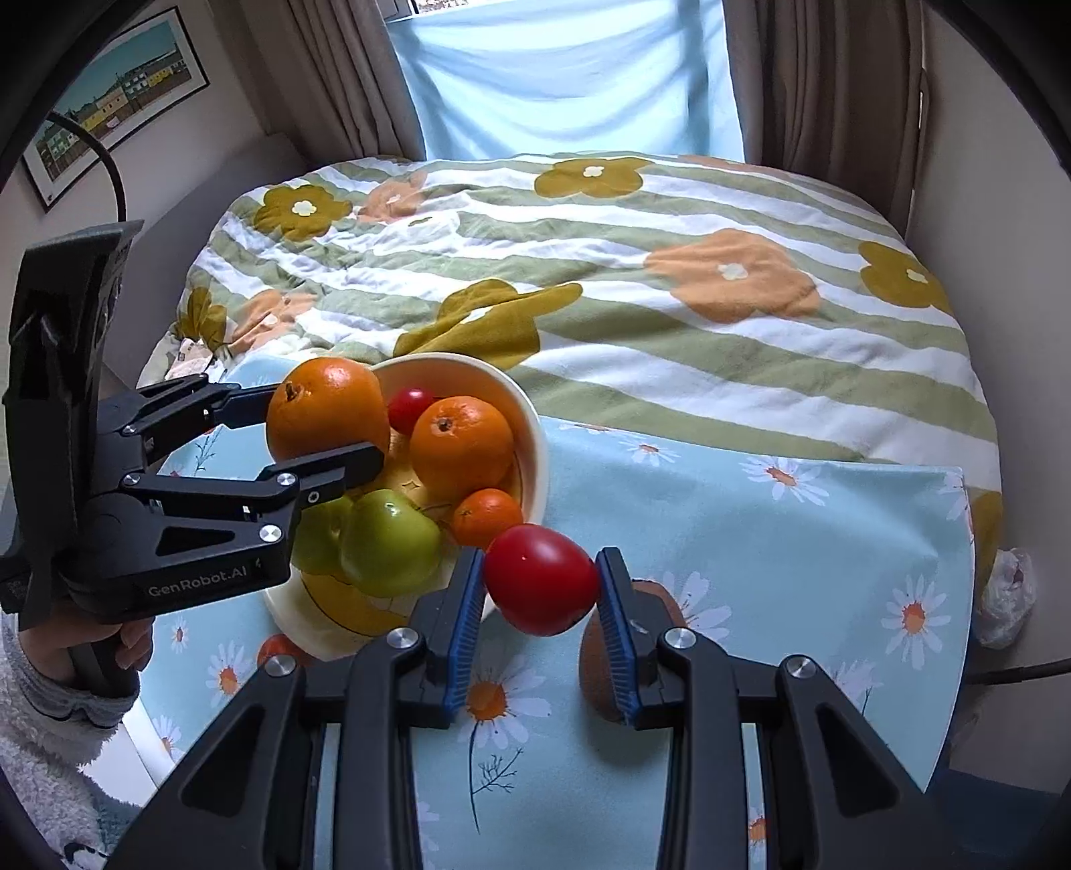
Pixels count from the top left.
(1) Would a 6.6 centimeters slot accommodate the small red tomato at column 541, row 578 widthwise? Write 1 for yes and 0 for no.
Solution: 1
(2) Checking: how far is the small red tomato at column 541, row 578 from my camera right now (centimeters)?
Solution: It's about 10.3 centimeters away.
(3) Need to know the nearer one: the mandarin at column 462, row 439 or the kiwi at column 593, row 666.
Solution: The closer one is the kiwi.
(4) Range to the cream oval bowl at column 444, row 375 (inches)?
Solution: Roughly 10.3 inches from the viewpoint.
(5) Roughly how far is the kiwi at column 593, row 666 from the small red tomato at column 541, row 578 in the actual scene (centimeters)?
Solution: It's about 8.3 centimeters.
